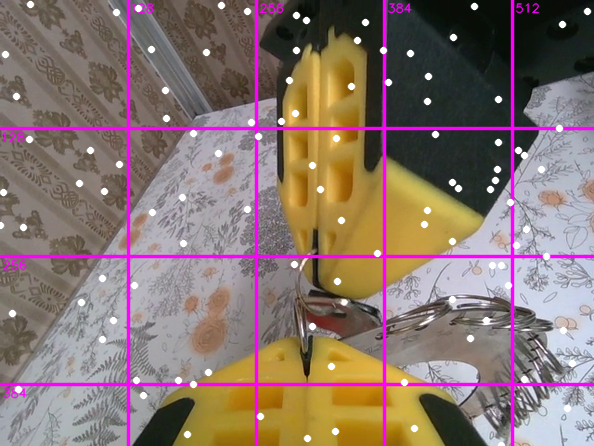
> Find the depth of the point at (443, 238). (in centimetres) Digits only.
8.5
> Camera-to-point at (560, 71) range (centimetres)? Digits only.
9.7
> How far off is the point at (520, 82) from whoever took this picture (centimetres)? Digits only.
9.8
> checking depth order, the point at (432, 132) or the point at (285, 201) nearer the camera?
point at (432, 132)
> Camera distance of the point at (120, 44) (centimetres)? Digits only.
67.4
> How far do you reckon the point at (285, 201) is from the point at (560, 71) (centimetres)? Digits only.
8.4
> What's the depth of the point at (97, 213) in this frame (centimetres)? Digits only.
61.7
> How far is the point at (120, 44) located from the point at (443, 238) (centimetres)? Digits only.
77.5
